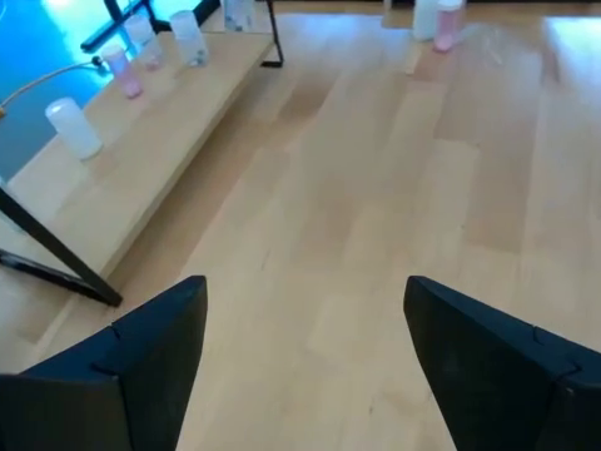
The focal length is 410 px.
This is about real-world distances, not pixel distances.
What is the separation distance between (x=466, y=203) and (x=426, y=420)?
0.664 ft

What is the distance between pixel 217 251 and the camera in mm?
395

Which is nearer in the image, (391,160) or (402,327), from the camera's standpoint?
(402,327)

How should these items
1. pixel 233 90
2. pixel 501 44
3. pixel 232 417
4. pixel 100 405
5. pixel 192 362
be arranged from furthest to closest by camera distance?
pixel 501 44
pixel 233 90
pixel 232 417
pixel 192 362
pixel 100 405

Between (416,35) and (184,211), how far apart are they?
0.408m

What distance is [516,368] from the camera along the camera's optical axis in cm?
6.7

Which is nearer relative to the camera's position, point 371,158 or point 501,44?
point 371,158

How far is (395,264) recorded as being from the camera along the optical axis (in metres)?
0.362

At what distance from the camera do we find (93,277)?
0.332 m

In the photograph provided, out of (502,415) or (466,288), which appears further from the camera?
(466,288)

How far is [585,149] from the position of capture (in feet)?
1.372

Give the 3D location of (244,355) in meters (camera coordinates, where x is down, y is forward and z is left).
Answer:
(0.106, 0.326, 0.046)

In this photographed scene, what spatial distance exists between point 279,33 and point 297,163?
1.010ft

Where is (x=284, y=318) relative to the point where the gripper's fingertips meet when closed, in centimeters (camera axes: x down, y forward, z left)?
(5.9, 23.2, 1.5)

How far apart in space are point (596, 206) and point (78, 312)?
48.3 cm

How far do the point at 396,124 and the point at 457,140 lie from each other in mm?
70

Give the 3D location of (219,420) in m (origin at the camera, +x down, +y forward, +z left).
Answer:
(0.146, 0.297, 0.061)

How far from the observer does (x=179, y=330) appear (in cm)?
8.3

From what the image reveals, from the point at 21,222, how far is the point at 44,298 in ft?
0.516

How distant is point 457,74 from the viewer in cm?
52.1

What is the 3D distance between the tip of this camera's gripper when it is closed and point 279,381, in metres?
0.225

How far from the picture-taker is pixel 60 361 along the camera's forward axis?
6.0 centimetres

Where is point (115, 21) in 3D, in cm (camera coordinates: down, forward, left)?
(-146.5, 281.0, 133.1)

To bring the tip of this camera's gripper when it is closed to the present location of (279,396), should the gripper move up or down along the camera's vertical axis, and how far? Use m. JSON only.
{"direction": "down", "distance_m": 0.109}

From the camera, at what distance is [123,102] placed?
19.75 inches

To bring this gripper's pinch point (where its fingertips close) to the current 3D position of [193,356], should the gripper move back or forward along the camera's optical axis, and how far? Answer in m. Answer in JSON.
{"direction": "back", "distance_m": 0.017}

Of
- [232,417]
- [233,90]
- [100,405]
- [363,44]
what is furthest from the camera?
[363,44]
